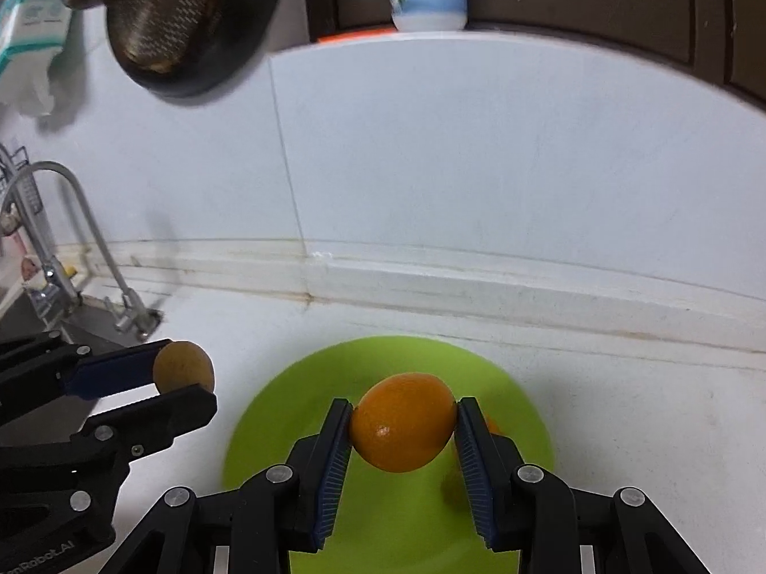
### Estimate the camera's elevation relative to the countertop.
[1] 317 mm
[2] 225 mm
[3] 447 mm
2

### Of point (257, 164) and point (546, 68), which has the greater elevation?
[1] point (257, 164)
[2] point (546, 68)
2

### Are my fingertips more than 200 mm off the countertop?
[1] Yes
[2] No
2

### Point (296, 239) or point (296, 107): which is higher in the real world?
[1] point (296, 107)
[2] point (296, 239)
1

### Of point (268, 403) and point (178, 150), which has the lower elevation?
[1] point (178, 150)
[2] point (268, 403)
2

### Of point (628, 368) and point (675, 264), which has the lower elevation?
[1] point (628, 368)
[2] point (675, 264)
1

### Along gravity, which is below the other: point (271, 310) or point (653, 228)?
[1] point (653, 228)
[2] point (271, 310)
2

